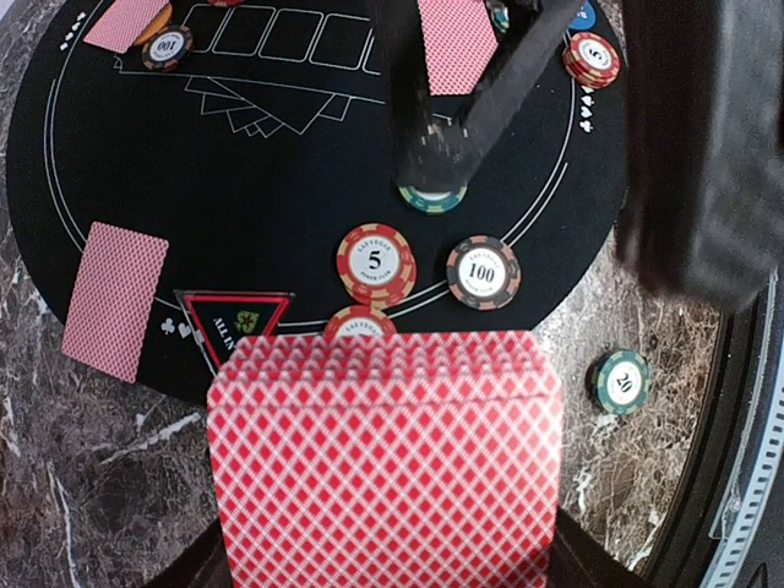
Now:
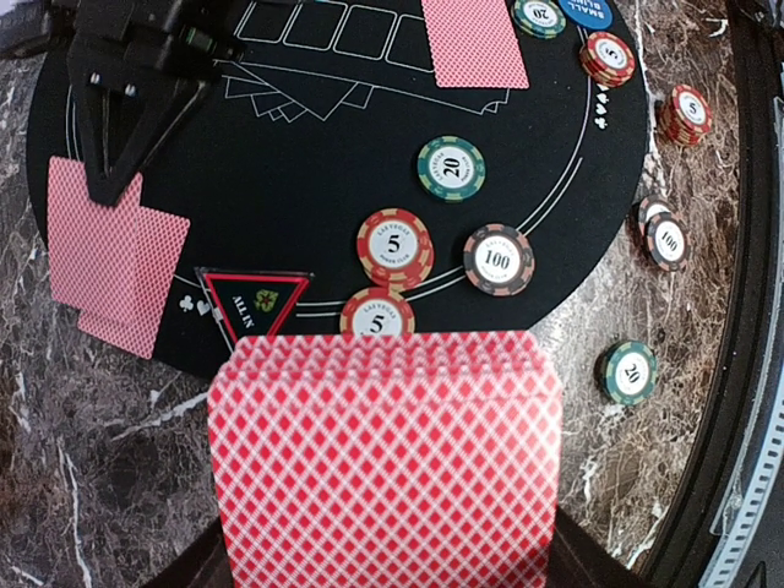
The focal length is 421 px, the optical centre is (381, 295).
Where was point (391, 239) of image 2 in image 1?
[372, 255]
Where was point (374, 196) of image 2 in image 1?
[353, 211]
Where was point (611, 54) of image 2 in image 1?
[595, 55]
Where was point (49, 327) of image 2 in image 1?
[34, 352]
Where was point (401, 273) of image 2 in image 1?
[383, 290]
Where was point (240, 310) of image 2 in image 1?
[221, 332]
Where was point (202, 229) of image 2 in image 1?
[181, 251]
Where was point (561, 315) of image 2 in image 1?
[550, 326]
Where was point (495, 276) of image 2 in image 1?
[480, 289]
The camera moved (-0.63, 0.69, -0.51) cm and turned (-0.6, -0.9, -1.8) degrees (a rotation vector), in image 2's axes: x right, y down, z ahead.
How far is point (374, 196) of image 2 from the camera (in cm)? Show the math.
Same point in image 1: (353, 211)
Lens distortion: small
Corrected for the turn = (353, 211) rotated by (0.6, 0.9, 1.8) degrees = (362, 206)
Parallax in x = 362 - 374 = -12 px
Pixels from centre = 362 - 381 = -19 px
Depth = (focal length × move right - pixels from centre × move ahead) / parallax = (421 × (-0.63) - (-19) × (-0.51)) / (-12) = (-265.23 - 9.69) / (-12) = -274.92 / (-12) = 22.9 cm
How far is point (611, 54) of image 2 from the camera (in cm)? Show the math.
Same point in image 1: (595, 55)
Lens distortion: too large to triangulate
Depth by eye ≈ 23.5 cm
